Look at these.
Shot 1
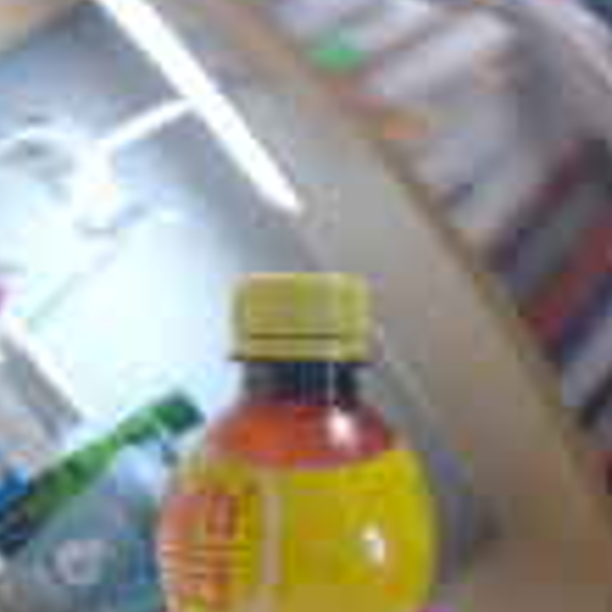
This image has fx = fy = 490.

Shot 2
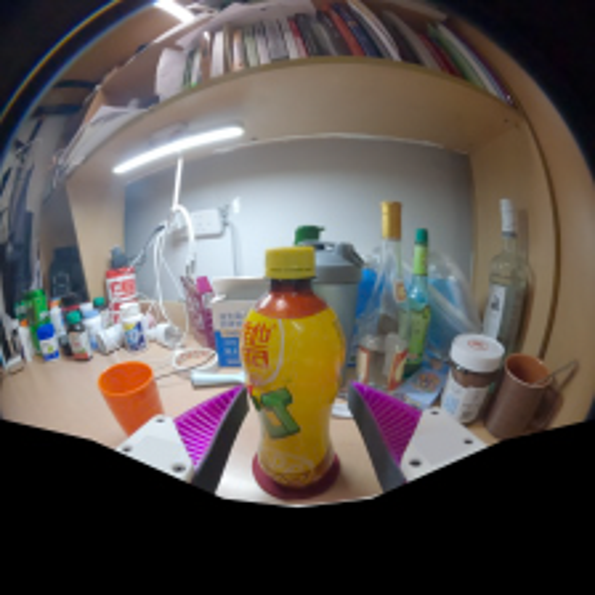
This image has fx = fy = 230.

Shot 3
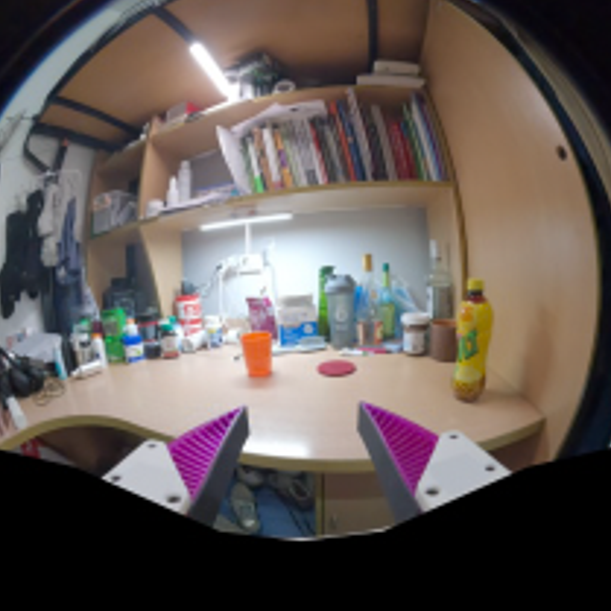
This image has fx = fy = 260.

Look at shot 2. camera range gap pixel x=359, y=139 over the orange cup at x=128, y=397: 338 mm
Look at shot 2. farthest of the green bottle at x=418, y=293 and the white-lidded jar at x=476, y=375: The green bottle
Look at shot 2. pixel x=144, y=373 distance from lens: 219 mm
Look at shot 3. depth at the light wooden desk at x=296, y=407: 425 mm
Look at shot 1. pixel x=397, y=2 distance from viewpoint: 387 mm
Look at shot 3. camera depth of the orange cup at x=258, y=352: 571 mm
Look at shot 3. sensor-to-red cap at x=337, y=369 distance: 590 mm
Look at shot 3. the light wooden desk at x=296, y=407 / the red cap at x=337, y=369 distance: 191 mm
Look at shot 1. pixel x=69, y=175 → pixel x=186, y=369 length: 343 mm
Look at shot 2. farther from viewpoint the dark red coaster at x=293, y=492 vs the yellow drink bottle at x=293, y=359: The dark red coaster
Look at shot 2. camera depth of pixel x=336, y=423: 265 mm
